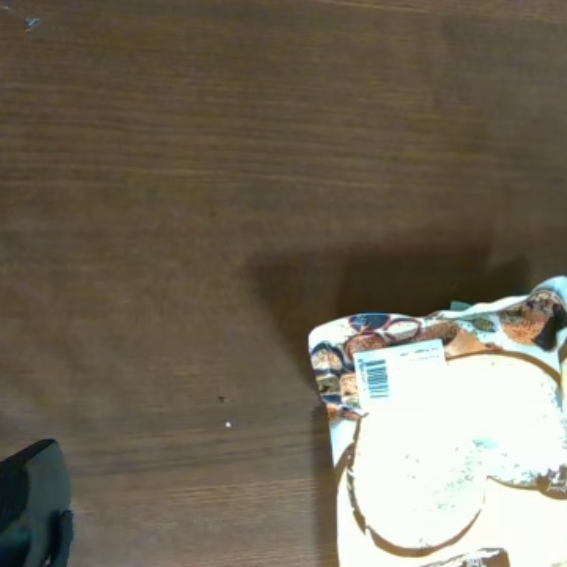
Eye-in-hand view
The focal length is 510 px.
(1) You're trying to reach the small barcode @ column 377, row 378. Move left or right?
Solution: right
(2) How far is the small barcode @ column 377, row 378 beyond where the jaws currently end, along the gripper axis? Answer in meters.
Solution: 0.159
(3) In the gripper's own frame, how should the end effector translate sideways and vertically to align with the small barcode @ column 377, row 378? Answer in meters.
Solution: right: 0.030, down: 0.096
